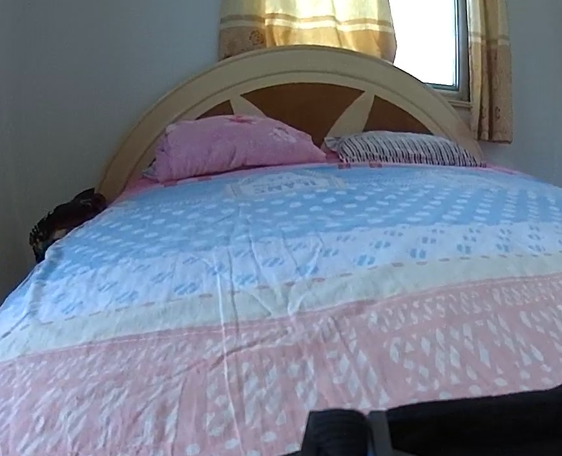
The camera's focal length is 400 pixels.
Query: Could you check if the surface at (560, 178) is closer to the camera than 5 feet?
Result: No
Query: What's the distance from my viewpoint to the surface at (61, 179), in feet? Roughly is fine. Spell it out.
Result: Six feet
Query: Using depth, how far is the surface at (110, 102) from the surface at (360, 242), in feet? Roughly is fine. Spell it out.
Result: Five feet
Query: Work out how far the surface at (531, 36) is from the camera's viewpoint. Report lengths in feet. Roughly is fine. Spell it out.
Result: Six feet
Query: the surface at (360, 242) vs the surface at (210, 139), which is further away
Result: The surface at (210, 139)
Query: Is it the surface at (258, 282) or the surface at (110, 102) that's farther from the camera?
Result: The surface at (110, 102)
